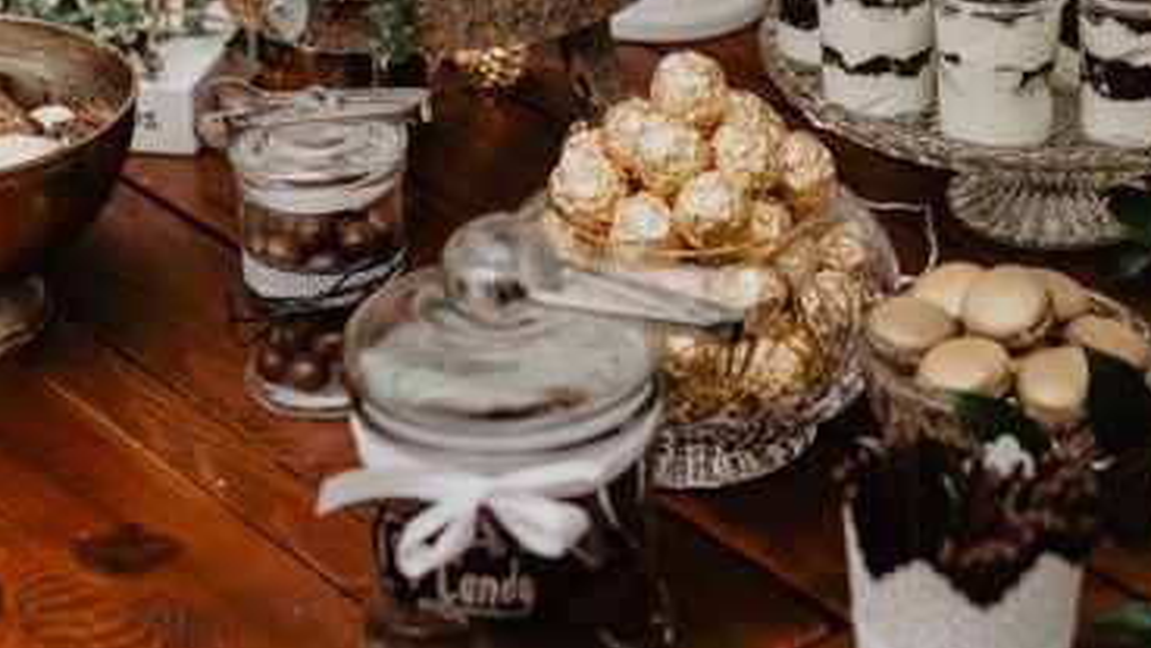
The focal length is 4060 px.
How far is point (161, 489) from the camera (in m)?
1.856
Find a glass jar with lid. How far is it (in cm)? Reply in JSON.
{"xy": [514, 480], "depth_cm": 163.2}
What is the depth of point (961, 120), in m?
1.972
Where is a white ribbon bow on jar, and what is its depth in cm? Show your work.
Position in the image: (483, 493)
Endpoints: (314, 508), (645, 452)
Size in pixels = sqrt((645 - 314)**2 + (508 - 452)**2) = 336 px
True size ~ 13.5 cm
Distance from the camera = focal length * true size / size in pixels = 4060 * 13.5 / 336 = 163.1 cm
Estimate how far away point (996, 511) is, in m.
1.583
